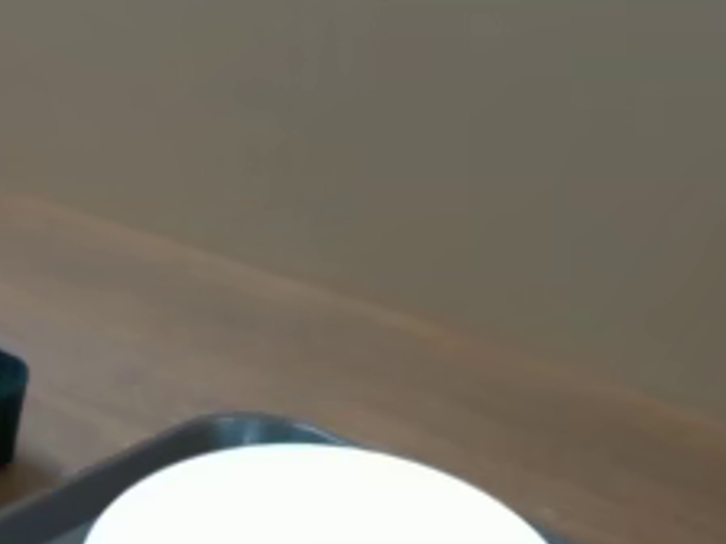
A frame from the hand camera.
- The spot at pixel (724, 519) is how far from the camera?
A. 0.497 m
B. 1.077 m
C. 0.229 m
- A. 0.497 m
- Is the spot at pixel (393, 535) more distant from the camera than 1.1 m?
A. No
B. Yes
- A. No
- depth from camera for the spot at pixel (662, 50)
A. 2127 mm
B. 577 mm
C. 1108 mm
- B. 577 mm
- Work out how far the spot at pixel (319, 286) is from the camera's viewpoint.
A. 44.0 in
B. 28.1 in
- B. 28.1 in
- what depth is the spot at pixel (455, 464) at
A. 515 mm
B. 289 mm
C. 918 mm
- A. 515 mm
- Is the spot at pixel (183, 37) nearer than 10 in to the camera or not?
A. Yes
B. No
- B. No
